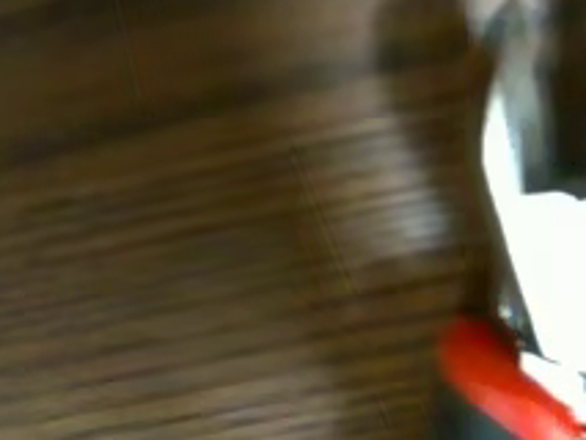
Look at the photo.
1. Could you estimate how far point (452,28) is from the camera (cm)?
7.5 cm
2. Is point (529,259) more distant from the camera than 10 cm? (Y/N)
N
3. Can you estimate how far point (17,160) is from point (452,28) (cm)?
3.7 cm
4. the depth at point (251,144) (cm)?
7.6 cm
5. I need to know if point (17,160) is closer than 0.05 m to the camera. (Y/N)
N
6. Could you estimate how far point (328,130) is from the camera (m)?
0.077 m
